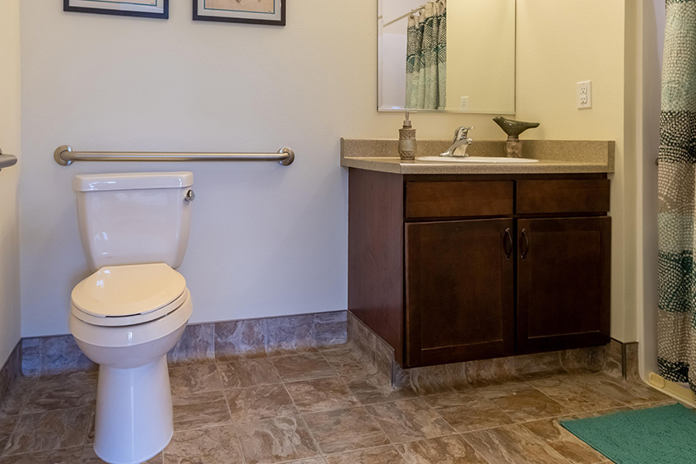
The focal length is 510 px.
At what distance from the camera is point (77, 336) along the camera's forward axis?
1338 mm

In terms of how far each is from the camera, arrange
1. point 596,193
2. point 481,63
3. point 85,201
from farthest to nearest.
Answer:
point 481,63
point 596,193
point 85,201

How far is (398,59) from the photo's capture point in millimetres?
2369

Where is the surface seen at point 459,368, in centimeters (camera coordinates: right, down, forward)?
(41, 52, 207)

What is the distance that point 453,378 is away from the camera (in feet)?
6.77

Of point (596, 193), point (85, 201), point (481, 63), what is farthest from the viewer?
point (481, 63)

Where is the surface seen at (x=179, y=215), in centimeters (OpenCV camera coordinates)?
(-63, -6, 183)

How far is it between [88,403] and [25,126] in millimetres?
1087

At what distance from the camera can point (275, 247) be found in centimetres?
229

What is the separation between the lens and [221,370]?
2.09 meters

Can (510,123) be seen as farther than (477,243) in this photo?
Yes

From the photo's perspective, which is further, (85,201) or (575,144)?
(575,144)

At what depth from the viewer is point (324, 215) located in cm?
235

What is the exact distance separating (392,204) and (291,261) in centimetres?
63

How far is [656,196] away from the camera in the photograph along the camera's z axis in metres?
2.08

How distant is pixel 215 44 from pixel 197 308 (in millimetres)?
1139

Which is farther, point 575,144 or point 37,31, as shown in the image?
point 575,144

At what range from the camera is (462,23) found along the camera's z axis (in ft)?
8.08

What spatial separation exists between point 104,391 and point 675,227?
1984 millimetres

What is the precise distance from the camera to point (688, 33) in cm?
185

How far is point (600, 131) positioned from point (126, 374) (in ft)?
6.35

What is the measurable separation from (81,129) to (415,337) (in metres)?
1.53

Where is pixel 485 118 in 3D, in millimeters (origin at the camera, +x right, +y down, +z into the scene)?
(655, -559, 2577)
